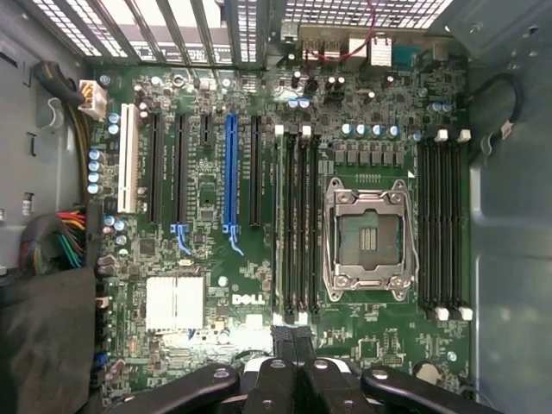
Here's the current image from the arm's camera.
Need depth of the spot at pixel x=342, y=77 from the camera.
Answer: 29.5 cm
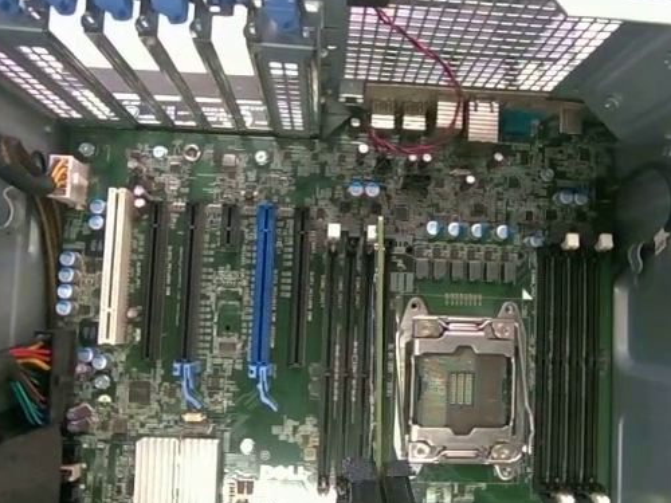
Need depth of the spot at pixel x=126, y=95 from the camera.
Answer: 26.8 cm
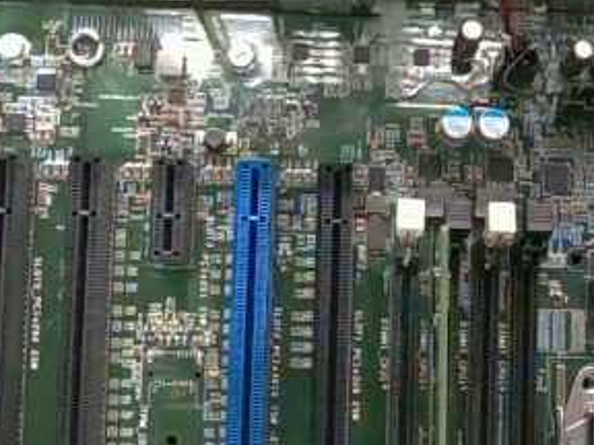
Need depth of the spot at pixel x=287, y=194 from the camera.
Answer: 21.7 cm
